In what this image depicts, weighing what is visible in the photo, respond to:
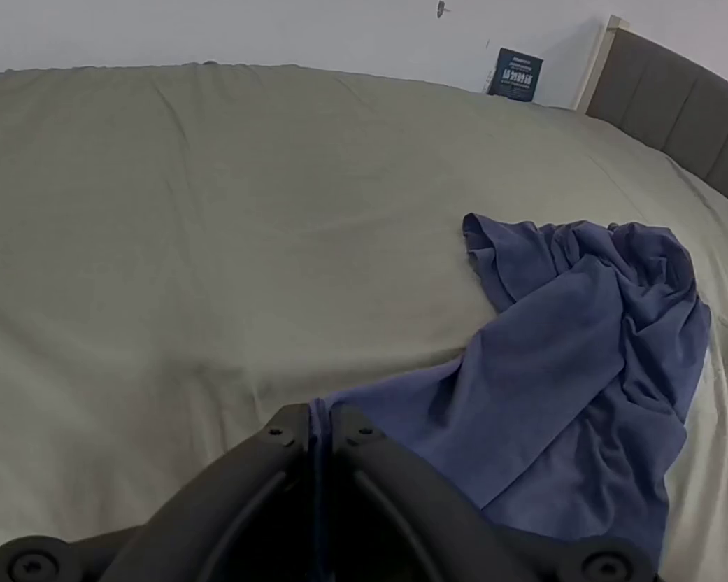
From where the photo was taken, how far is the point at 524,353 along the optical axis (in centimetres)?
27.3

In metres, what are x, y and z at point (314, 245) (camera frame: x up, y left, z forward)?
(0.038, 0.041, 0.329)

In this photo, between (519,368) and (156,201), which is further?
(156,201)

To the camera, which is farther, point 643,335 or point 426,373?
point 643,335

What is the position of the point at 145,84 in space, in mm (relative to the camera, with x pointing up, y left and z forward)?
(332, 355, 521)

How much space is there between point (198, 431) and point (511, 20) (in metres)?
1.179

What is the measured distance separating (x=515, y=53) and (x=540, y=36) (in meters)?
0.109

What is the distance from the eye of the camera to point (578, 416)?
252 millimetres

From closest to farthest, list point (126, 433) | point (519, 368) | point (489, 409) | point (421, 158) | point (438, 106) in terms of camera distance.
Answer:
1. point (126, 433)
2. point (489, 409)
3. point (519, 368)
4. point (421, 158)
5. point (438, 106)

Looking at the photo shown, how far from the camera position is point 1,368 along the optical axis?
0.570ft

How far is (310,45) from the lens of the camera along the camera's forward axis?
0.784m

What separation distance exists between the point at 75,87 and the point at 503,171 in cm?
69.7

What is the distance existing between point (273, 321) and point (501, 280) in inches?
7.87

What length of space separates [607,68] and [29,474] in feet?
4.778

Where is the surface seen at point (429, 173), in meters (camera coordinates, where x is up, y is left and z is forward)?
(0.144, -0.083, 0.475)

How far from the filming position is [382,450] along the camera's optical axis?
0.280 ft

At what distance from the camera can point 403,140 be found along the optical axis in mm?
535

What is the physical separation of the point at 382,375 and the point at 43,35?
0.958 metres

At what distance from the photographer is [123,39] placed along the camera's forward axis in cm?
62.2

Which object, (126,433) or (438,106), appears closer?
(126,433)

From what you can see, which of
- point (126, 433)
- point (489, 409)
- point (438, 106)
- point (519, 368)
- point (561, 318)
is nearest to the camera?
point (126, 433)

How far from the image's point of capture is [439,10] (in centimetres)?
81.5

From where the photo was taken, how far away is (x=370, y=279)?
317 mm
